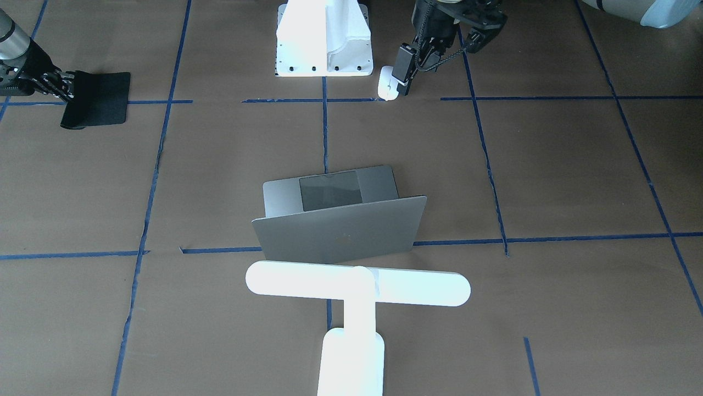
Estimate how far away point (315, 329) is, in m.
0.763
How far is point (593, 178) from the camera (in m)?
0.933
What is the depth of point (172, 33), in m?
1.069
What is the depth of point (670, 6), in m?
0.660
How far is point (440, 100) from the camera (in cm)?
101.6
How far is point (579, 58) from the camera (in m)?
1.102
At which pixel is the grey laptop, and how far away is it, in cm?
(352, 215), 66.5 cm
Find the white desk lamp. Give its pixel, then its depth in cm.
(352, 358), 42.2 cm
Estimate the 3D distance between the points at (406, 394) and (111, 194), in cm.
77.0
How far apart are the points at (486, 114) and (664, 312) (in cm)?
59.6
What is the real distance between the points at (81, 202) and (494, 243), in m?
0.933
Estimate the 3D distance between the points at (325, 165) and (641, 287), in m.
0.753
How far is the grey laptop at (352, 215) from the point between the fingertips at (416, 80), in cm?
27.7
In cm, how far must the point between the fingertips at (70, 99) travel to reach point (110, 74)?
12.0
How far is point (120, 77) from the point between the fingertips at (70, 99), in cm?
12.8
